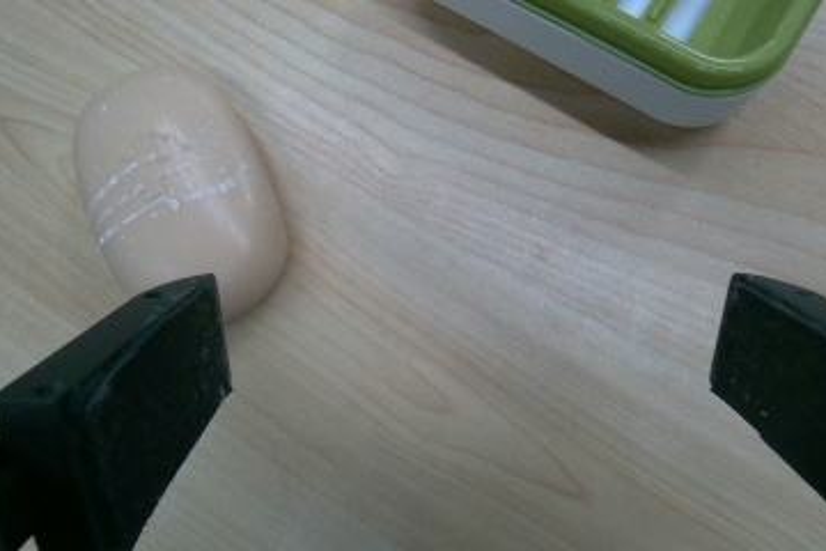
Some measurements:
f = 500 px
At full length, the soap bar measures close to 8.7 cm.
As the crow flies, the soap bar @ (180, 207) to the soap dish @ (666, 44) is 14.7 cm.
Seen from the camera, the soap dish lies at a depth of 13.8 cm.
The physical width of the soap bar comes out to 5.6 cm.
